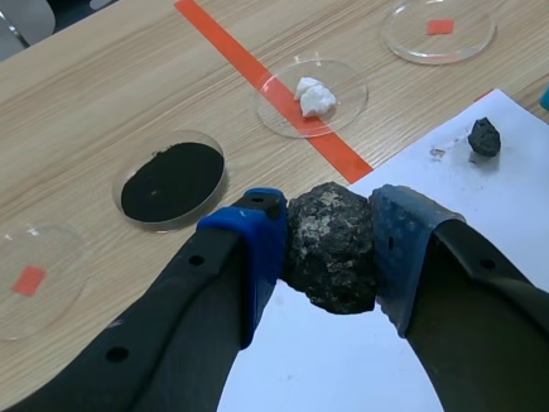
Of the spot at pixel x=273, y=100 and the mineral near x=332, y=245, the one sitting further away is the spot at pixel x=273, y=100.
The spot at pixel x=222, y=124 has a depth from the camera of 412 mm.
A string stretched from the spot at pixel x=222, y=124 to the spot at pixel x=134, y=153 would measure 77 mm.
